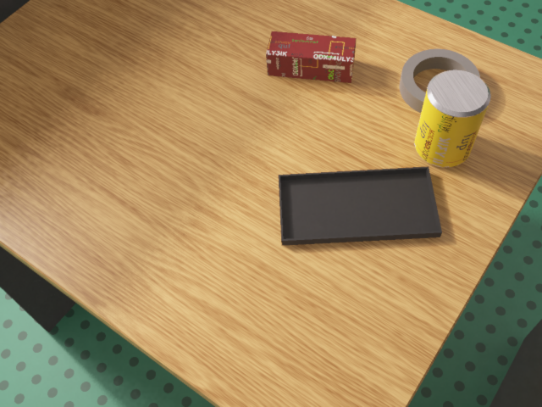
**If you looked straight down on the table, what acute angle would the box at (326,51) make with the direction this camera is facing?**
75 degrees.

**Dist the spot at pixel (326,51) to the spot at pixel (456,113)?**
9.2 in.

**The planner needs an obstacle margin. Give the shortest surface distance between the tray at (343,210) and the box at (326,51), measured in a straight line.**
6.3 in.

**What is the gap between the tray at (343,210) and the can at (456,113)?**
0.4 in.

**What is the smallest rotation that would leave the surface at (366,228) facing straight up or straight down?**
0 degrees.

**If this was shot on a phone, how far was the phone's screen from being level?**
32 degrees.

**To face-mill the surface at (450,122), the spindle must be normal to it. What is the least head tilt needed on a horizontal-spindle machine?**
0 degrees.

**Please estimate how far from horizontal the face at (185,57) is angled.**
0 degrees.

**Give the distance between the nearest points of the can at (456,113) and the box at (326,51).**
5.0 in.

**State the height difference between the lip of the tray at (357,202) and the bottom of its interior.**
0.4 in.

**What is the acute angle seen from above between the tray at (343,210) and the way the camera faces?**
87 degrees.

